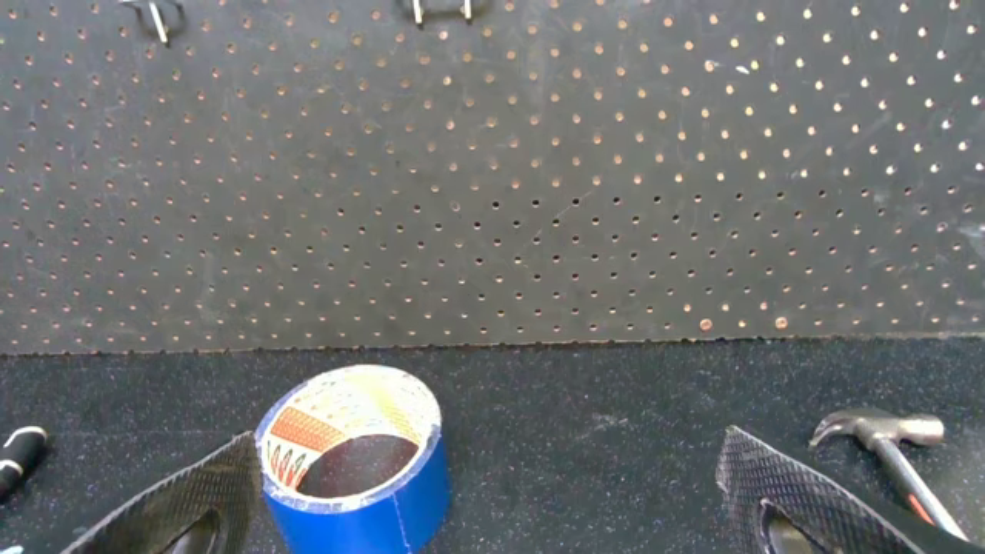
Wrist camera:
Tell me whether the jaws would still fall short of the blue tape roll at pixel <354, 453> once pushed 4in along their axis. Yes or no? Yes.
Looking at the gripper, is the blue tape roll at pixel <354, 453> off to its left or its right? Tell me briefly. Hmm, left.
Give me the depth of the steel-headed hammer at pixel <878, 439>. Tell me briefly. 10.3in from the camera.
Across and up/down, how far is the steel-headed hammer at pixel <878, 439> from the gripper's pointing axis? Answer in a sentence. Go 7.9in to the right and 4.9in down.
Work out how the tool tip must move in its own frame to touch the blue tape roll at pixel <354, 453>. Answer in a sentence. Move 3.2in to the left, 6.0in down and 5.3in forward.
